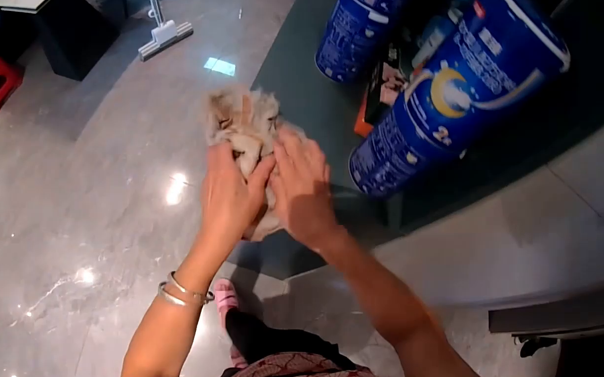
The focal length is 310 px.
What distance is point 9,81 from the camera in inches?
41.55

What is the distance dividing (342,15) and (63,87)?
1.64 metres

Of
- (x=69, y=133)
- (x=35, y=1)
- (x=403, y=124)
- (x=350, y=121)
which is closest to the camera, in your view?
(x=403, y=124)

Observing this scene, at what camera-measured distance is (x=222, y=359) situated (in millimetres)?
1053

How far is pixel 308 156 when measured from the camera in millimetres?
397

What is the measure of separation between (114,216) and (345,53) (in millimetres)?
1221

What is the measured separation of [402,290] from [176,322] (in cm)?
27.5

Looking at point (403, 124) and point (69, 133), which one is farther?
point (69, 133)

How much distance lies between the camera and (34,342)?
806 millimetres

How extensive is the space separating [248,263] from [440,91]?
1.13 m

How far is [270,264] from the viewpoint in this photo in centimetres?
120.6

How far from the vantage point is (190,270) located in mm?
309

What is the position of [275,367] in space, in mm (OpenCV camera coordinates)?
(-33, 271, 402)

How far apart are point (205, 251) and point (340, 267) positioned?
0.534ft

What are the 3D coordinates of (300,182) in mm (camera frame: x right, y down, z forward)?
(-2, -7, 361)

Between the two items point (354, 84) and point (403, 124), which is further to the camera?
point (354, 84)

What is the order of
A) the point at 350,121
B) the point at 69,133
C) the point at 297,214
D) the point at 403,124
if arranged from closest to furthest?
1. the point at 403,124
2. the point at 297,214
3. the point at 350,121
4. the point at 69,133

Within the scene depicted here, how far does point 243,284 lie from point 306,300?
0.28 meters

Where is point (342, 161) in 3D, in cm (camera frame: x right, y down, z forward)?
(6.4, -4.3, 47.6)

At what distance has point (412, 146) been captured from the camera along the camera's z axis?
0.32 m

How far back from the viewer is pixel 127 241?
1.14m

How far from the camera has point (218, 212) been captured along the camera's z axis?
0.32m
